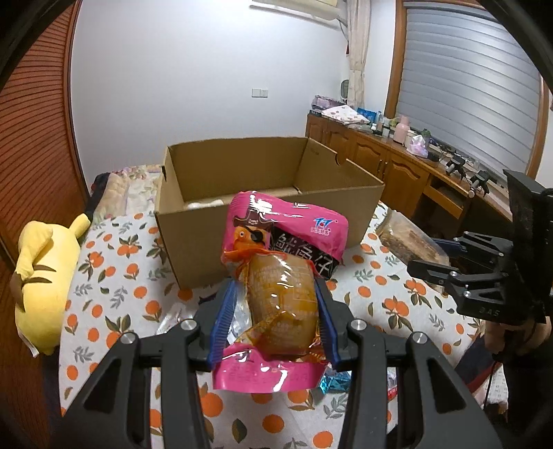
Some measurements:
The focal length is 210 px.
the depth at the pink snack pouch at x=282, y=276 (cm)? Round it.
10 cm
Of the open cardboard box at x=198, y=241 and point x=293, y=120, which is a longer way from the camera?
point x=293, y=120
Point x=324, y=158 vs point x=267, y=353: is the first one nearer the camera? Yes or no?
no
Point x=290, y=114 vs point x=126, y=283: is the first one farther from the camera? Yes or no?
yes
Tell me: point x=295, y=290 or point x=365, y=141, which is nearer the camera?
point x=295, y=290
